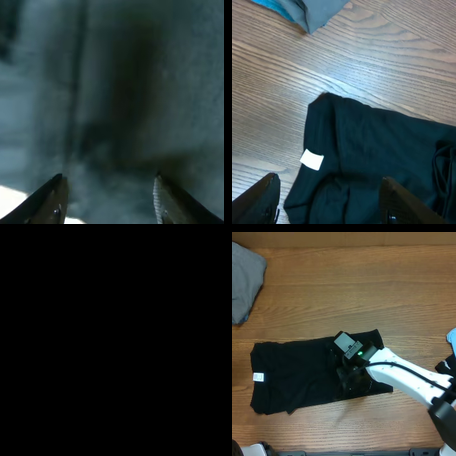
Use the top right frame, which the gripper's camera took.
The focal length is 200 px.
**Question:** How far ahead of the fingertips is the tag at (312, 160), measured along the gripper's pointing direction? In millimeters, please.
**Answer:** 193mm.

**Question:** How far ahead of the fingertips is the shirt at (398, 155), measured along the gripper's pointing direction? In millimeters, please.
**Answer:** 216mm.

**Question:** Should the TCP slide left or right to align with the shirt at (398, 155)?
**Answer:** For the shirt at (398, 155), it's right.

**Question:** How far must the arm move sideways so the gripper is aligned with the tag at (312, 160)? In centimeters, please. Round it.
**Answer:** It comes to 3cm to the left.

